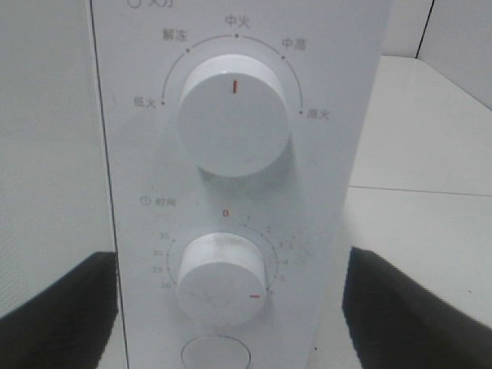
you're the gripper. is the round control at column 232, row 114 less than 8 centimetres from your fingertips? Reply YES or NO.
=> YES
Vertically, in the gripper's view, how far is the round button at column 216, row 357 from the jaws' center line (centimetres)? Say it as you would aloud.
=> Down: ten centimetres
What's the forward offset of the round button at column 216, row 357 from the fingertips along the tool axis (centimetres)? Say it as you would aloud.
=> Seven centimetres
